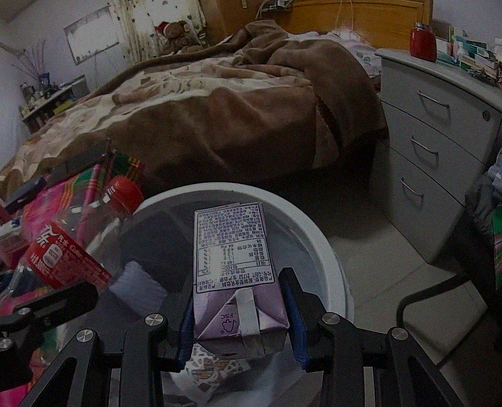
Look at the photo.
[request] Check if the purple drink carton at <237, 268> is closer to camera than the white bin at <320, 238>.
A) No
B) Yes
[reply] B) Yes
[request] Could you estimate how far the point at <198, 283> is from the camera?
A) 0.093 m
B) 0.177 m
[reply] A) 0.093 m
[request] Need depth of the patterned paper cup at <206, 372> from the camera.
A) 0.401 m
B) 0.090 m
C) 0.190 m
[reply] C) 0.190 m
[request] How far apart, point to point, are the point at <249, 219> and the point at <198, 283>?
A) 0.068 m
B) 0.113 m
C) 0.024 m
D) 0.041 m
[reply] D) 0.041 m
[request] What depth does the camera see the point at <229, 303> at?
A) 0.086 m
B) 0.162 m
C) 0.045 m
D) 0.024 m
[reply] A) 0.086 m
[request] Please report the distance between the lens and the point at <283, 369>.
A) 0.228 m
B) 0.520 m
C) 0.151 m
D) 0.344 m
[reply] C) 0.151 m
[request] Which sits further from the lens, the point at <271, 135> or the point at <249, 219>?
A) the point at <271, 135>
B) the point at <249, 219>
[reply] A) the point at <271, 135>
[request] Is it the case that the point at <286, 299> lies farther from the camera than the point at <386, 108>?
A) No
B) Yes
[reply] A) No
